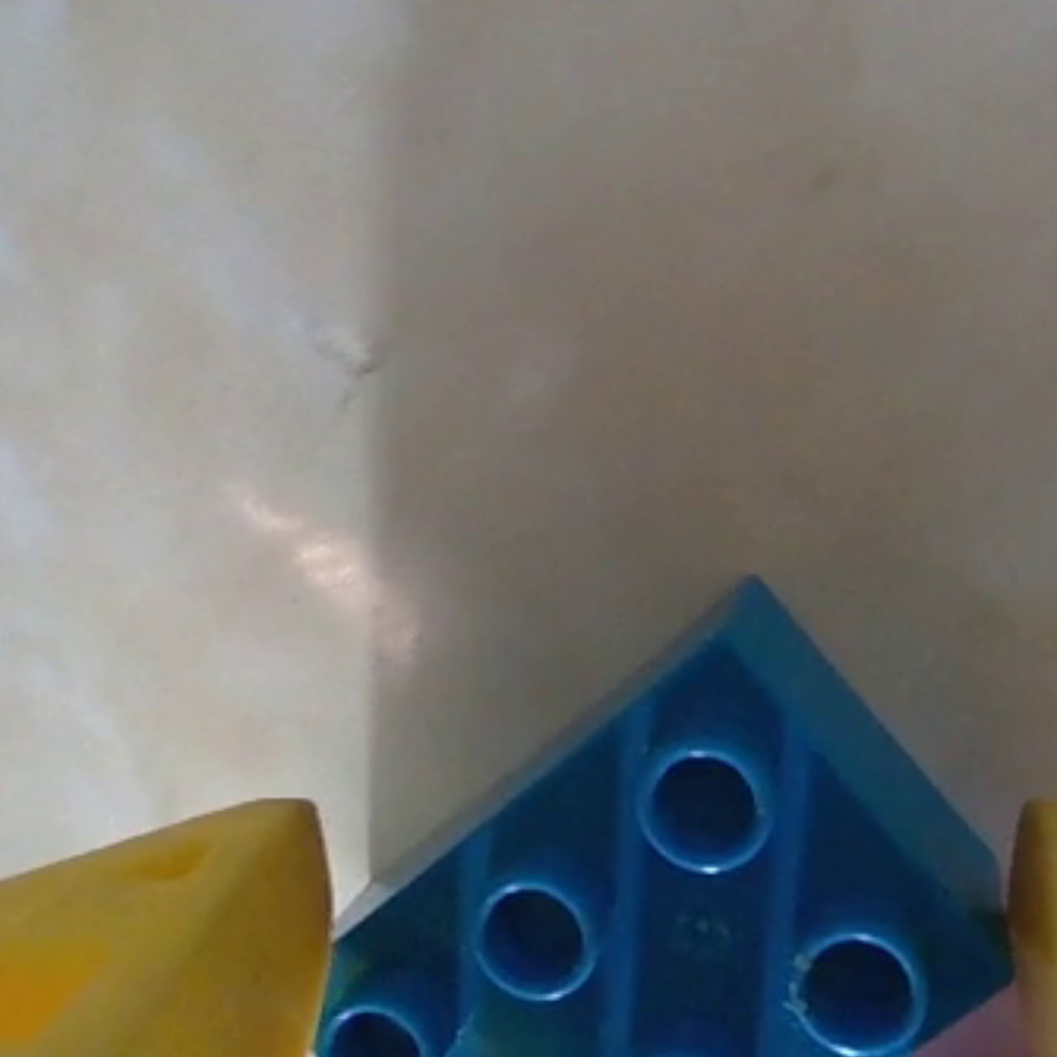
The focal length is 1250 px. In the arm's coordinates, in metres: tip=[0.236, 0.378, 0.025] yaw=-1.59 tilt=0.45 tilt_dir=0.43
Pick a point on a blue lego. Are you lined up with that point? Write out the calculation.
Blue lego: pixel (679, 935)
Where the gripper would land: (671, 864)
Offset right in the picture: about 0.002 m
Offset up in the picture: about -0.003 m
Picture right, in the arm's axes = (cos(yaw), sin(yaw)) = (cos(-1.59), sin(-1.59)) = (-0.019, -1.000)
Picture up, in the arm's axes = (-sin(yaw), cos(yaw)) = (1.000, -0.019)
Move = offset right * picture right + offset up * picture up = 0.002 * (-0.019, -1.000) + (-0.003) * (1.000, -0.019) = (-0.003, -0.002) m
Target = tip + move = (0.236, 0.378) + (-0.003, -0.002) = (0.233, 0.376) m
Length of the move = sqrt((-0.003)^2 + (-0.002)^2) = 0.004 m
Lined up (within 0.02 m)? 0.004 < 0.02, so yes
